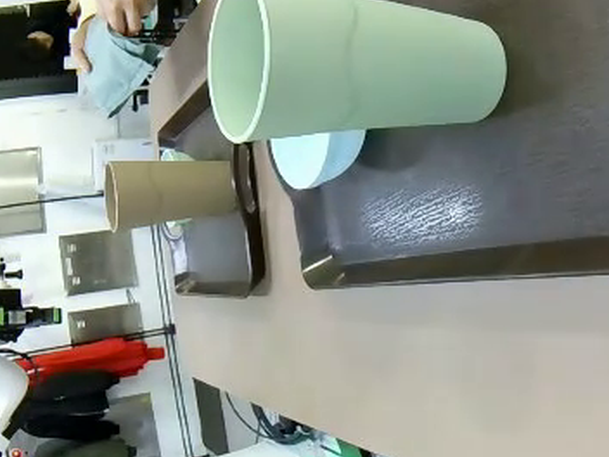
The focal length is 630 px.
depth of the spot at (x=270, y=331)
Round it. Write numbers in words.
Twenty-nine inches.
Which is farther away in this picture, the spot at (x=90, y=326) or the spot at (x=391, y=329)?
The spot at (x=90, y=326).
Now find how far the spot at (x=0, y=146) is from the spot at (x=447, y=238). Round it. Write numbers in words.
One hundred seventy-seven inches.
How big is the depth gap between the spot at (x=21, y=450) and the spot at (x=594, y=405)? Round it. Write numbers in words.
One hundred thirty-eight inches.
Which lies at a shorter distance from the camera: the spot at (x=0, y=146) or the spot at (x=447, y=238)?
The spot at (x=447, y=238).
